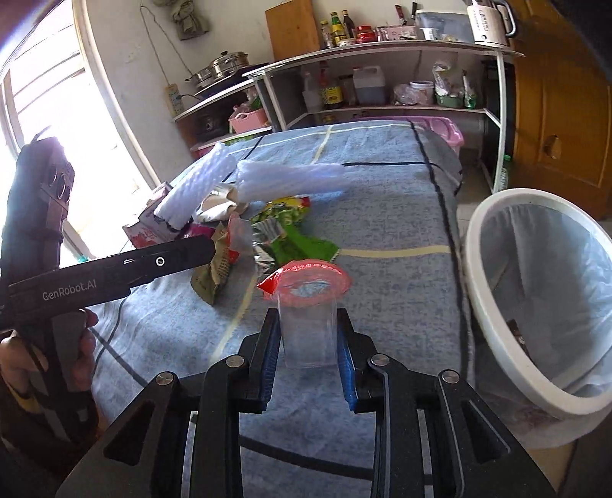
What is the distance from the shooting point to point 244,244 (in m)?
0.232

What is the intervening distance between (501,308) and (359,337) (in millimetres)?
298

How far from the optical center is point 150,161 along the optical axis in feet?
3.627

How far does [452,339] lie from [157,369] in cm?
21.4

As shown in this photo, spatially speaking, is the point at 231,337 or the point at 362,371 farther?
the point at 231,337

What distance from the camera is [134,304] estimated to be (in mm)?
212

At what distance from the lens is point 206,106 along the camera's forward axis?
1.134 meters

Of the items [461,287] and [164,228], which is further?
[164,228]

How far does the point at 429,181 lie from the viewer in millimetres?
222

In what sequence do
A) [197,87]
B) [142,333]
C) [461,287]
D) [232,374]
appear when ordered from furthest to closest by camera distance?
[197,87] > [142,333] > [461,287] > [232,374]

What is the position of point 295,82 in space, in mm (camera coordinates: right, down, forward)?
(-50, -964, 1035)

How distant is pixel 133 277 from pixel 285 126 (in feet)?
3.692

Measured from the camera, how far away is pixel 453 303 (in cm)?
12.6

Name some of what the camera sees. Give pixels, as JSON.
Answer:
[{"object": "white bin", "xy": [535, 306]}, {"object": "clear plastic cup", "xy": [308, 333]}]

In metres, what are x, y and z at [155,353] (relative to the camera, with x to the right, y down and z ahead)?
(-0.126, 0.081, 0.159)

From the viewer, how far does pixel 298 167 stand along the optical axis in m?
0.216

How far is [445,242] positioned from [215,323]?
0.191 metres

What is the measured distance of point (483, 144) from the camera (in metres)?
0.903
